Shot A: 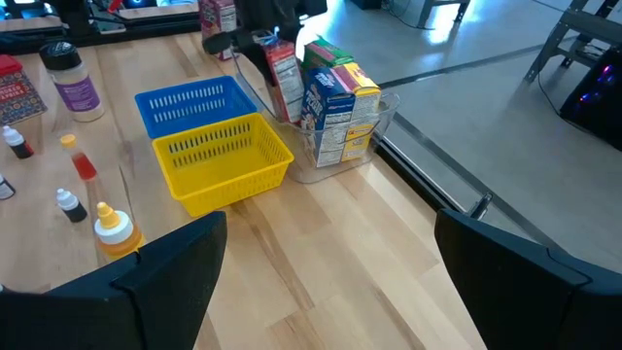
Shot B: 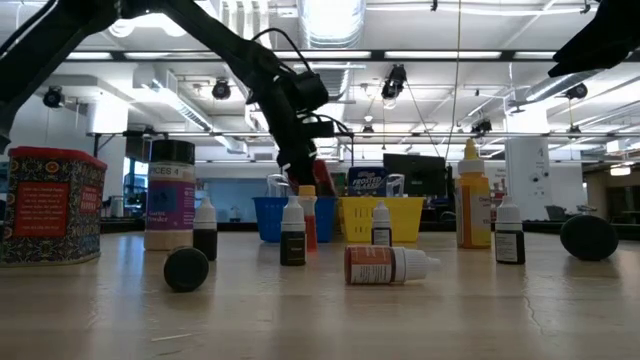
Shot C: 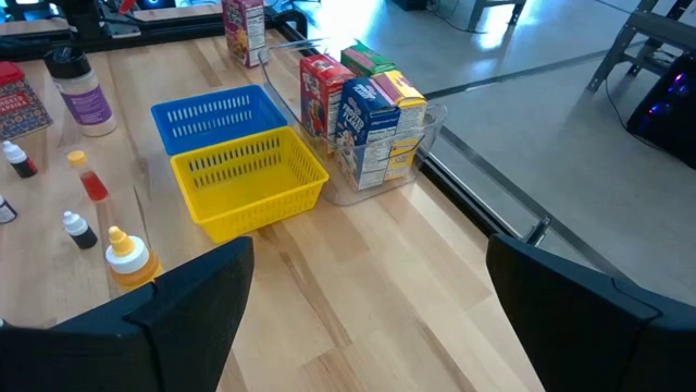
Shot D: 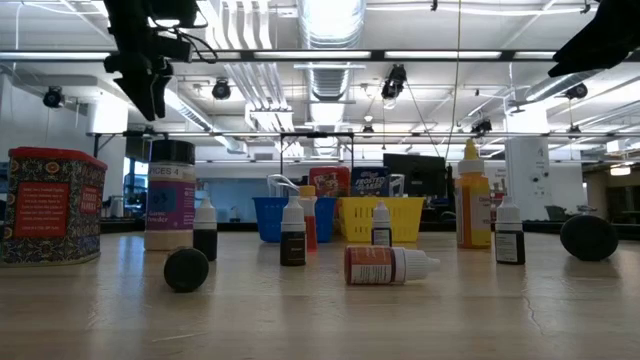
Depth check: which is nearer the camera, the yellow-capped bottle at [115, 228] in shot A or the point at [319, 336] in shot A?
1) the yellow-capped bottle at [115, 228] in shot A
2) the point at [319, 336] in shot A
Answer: 1)
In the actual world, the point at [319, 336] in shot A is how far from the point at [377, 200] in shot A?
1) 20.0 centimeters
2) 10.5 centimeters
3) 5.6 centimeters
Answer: 1)
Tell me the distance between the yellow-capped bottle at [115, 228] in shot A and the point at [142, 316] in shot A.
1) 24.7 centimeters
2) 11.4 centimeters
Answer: 1)
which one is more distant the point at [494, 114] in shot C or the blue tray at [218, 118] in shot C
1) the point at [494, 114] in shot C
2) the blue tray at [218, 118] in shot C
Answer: 1)
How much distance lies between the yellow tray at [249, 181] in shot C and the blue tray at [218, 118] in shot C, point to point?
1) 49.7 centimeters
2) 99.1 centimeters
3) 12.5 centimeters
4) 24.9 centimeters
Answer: 3)
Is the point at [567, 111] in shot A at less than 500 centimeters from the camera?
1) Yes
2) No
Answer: 1)
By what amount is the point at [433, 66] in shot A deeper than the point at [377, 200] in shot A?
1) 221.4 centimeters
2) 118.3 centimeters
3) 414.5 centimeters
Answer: 1)
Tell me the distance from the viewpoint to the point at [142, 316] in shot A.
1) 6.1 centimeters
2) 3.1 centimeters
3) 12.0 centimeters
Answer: 1)
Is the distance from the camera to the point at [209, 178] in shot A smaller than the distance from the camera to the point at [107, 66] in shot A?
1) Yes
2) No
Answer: 1)
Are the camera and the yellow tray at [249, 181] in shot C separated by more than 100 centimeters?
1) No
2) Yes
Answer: 1)
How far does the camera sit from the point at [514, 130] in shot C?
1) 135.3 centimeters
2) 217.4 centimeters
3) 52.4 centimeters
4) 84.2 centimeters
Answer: 2)
